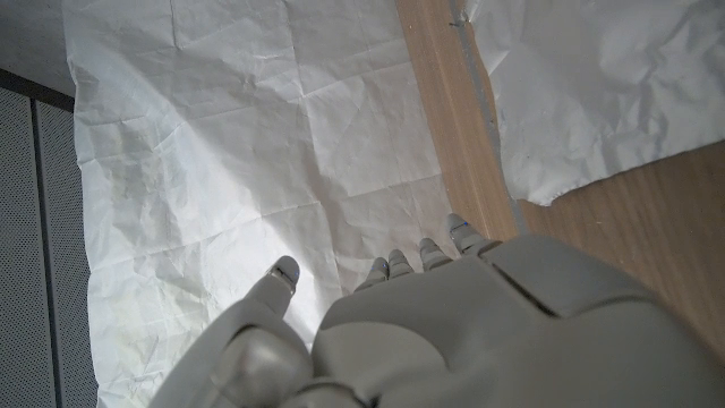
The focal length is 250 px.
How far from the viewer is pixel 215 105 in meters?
0.563

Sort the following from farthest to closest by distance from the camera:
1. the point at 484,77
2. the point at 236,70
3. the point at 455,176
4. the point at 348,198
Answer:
the point at 236,70
the point at 348,198
the point at 455,176
the point at 484,77

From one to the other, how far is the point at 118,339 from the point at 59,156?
3.524ft

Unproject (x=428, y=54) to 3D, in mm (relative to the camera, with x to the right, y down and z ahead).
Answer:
(116, -232, 408)

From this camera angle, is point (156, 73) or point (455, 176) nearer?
point (455, 176)

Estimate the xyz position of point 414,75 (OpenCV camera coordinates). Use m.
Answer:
(0.122, -0.266, 0.538)

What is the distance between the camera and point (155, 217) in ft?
1.894

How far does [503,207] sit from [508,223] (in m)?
0.016

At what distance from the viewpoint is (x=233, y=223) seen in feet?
1.712

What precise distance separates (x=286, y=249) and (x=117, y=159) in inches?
19.37

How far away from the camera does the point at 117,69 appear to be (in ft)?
2.134

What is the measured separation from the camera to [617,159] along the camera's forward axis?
0.403 feet

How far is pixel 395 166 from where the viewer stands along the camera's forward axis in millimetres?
516

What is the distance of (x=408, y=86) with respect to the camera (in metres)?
0.537

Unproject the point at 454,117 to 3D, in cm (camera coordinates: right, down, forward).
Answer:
(13.8, -12.1, 35.5)

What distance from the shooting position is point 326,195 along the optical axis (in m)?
0.503

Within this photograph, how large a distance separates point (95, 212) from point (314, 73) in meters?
0.582

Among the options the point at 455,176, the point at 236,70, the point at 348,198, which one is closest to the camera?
the point at 455,176

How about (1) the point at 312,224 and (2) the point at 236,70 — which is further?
(2) the point at 236,70

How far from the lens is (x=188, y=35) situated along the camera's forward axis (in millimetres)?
641

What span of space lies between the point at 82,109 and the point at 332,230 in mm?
736

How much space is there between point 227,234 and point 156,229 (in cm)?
18.1

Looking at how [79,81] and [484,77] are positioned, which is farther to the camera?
[79,81]
